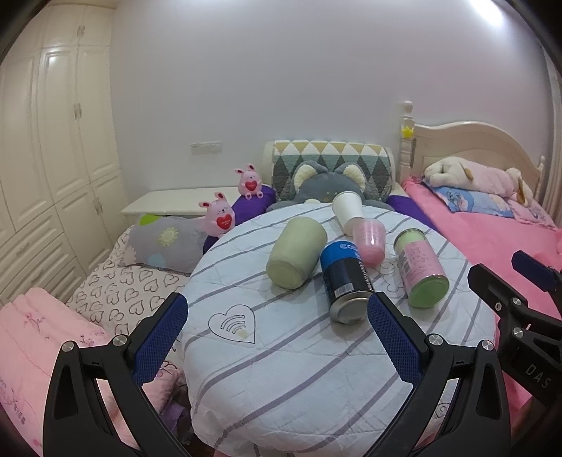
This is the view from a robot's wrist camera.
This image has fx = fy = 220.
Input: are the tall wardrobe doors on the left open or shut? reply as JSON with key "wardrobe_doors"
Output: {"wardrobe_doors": "shut"}
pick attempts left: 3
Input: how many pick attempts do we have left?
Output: 3 attempts
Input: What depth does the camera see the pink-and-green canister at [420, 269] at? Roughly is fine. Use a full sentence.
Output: The range from the camera to the pink-and-green canister at [420, 269] is 25 cm.
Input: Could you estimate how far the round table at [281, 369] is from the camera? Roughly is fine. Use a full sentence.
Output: The camera depth at the round table at [281, 369] is 21 cm.
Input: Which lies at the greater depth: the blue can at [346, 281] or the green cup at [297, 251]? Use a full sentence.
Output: Out of the blue can at [346, 281] and the green cup at [297, 251], the one further from the camera is the green cup.
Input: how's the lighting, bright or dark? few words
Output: bright, evenly lit
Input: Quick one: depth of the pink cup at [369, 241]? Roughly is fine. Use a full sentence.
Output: Along the camera's viewing axis, the pink cup at [369, 241] is 34 cm out.
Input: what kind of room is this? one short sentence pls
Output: It's a bedroom.
